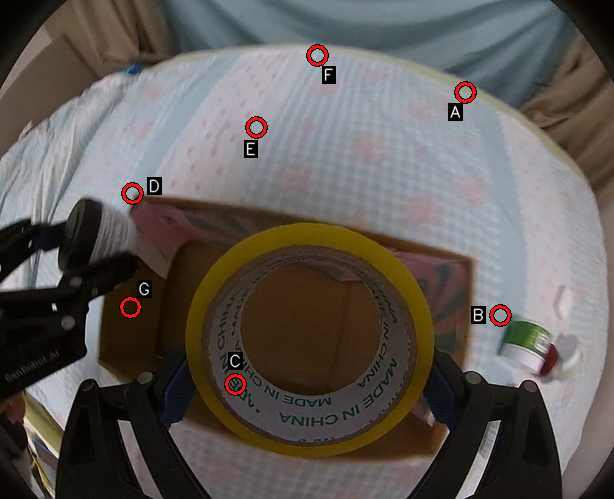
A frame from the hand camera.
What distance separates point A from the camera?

0.292 m.

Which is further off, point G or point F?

Point F.

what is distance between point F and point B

0.523 m.

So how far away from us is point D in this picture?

0.278 m.

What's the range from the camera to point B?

0.210 m.

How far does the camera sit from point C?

0.097 m.

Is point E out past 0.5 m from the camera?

No.

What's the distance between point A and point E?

0.398 m.

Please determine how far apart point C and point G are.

0.154 m.

